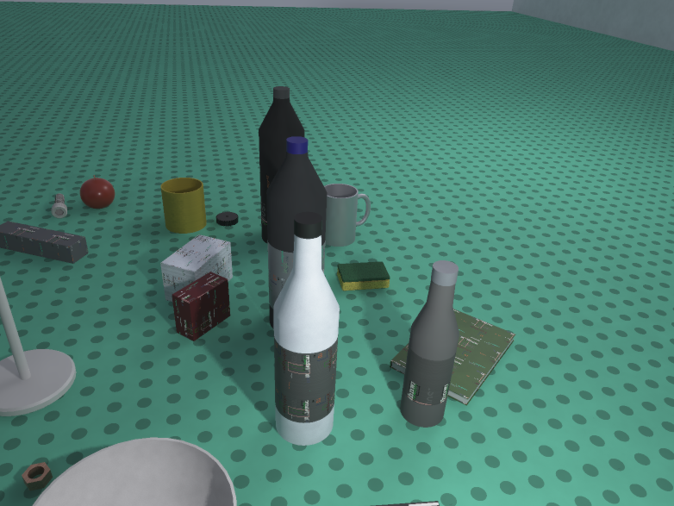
Estimate the camera's range to the gear at pixel (227,219). In centimeters, please.
120.0cm
Can you tell how far the box at pixel (196,263) is from the camera? In centimeters, please.
91.5cm
please estimate depth for the spot at (461,346)
In centimeters, please.
85.6cm
what depth is the mug at pixel (343,214) at
In centimeters, please.
110.5cm
Please report the distance between the lens and the spot at (293,191). In centimeters, please.
76.3cm
Of the sponge at pixel (363,276) and the spot at (48,65), which has the smaller depth?
The sponge at pixel (363,276)
The spot at (433,348) vs the spot at (152,174): is the first one nearer the camera?
Yes
How much is the distance from the gear at pixel (227,219) to the sponge at pixel (363,276)? In centimeters, please.
37.0cm
